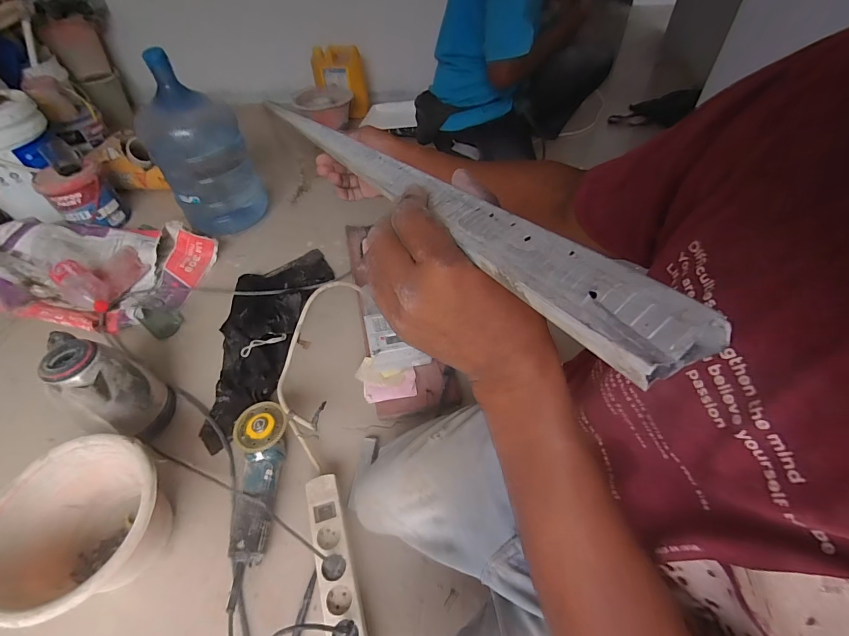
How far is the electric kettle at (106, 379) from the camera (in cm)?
78.3
